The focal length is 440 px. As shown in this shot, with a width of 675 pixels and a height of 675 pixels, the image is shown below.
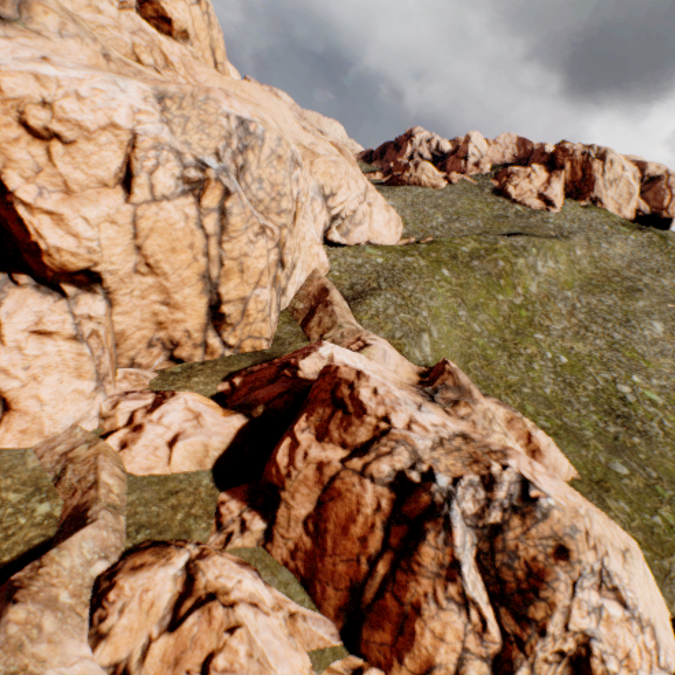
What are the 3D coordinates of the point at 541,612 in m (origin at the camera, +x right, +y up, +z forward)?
(6.78, -9.14, 14.38)

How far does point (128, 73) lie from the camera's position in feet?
88.5

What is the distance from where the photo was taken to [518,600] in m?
14.8

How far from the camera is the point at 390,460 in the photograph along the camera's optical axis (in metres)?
17.7

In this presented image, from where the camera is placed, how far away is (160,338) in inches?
1014

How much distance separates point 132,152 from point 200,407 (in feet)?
42.2

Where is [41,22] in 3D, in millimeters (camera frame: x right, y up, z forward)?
(-16837, 17956, 25401)

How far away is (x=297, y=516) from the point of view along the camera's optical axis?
17.8 metres

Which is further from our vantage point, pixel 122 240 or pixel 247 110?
pixel 247 110

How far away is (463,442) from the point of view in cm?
1904

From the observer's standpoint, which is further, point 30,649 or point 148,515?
point 148,515

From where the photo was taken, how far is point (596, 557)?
1529 centimetres

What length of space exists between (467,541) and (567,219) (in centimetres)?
7474

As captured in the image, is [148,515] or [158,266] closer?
[148,515]

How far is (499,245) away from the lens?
54.2 meters

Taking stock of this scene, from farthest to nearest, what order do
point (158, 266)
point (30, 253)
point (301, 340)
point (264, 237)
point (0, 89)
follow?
point (301, 340), point (264, 237), point (158, 266), point (30, 253), point (0, 89)

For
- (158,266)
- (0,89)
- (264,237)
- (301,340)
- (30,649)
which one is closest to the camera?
(30,649)

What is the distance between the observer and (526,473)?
17.6 m

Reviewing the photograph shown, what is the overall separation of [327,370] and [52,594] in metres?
13.3

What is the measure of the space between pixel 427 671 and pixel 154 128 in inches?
1014

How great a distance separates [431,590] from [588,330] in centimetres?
4293

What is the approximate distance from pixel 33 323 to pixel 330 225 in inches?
1152

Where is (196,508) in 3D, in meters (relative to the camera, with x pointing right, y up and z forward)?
(-5.97, -7.26, 18.69)
